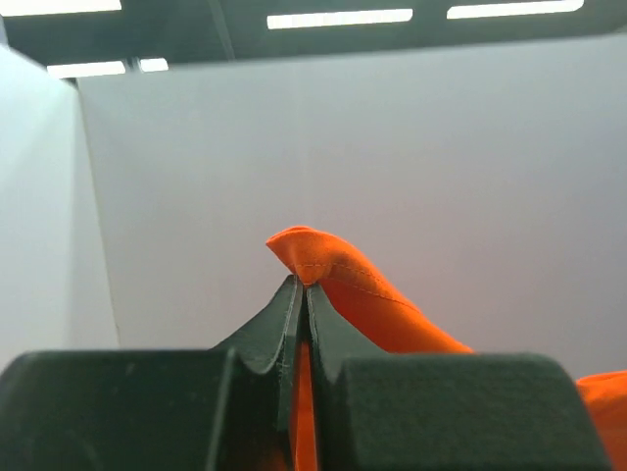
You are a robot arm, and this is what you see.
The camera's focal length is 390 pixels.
Tell me which of the spot at column 465, row 318 and the spot at column 436, row 36 is more distant from the lens.
=> The spot at column 436, row 36
What's the depth of the spot at column 502, row 100 in this frame in centimeters?
=> 73.2 cm
which of the spot at column 103, row 187 and the spot at column 492, row 30 does the camera see from farther away
=> The spot at column 492, row 30
Find the distance between the spot at column 81, row 183 and the camera. Use centimeters.
=> 70.3 cm
Compute the depth of the spot at column 449, row 156 in camera coordinates. Use centimeters.
=> 74.3 cm
Tell me the distance between the spot at column 103, row 187 and the spot at column 81, row 183. Use centimeters.
=> 3.6 cm
